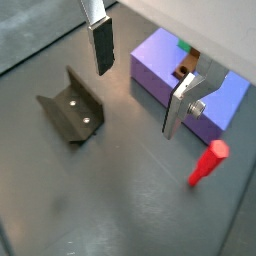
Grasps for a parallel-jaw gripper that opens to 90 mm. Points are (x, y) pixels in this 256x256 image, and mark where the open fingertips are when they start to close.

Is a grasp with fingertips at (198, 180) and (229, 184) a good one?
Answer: No

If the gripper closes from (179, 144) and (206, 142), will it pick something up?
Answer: No

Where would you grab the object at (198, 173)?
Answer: [[197, 147], [221, 176]]

